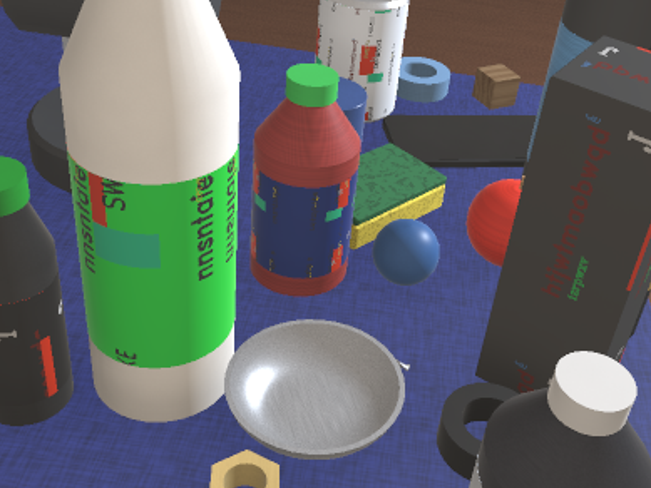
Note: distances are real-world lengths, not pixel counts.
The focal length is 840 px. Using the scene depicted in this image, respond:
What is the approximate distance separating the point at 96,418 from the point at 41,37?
18.86 inches

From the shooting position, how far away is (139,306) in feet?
1.321

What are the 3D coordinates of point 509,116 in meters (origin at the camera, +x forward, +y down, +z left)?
(0.740, -0.115, -0.165)

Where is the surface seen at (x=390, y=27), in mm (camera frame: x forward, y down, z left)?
(672, -176, -53)

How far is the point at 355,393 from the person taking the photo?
47.1 centimetres

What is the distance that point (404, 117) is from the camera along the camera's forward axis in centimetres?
72.2

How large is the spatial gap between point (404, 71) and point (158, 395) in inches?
17.24

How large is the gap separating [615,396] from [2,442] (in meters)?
0.301

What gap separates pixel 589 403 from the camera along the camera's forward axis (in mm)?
295

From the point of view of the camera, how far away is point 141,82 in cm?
33.6

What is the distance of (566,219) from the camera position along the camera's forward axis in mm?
405

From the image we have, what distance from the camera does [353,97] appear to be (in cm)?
66.6

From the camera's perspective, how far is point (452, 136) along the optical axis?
703 mm

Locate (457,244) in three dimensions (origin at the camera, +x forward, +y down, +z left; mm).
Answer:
(595, 1, -94)

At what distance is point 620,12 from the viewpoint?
1.670ft

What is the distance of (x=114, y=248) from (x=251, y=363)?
0.392ft
